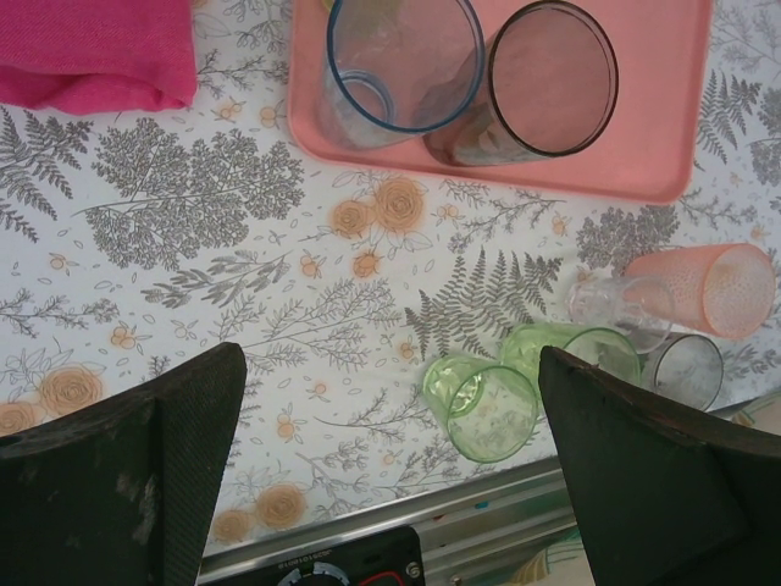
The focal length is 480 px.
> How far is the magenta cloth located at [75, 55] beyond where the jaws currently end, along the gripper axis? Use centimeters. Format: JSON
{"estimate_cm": 21.3}
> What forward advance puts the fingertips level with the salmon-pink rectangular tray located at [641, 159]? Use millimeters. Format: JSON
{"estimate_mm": 307}
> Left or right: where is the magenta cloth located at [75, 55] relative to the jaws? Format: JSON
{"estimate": "left"}
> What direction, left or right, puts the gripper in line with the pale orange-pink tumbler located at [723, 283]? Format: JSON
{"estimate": "right"}
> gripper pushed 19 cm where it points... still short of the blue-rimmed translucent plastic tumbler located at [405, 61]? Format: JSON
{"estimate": true}
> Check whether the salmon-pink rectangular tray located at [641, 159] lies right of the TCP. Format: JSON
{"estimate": true}
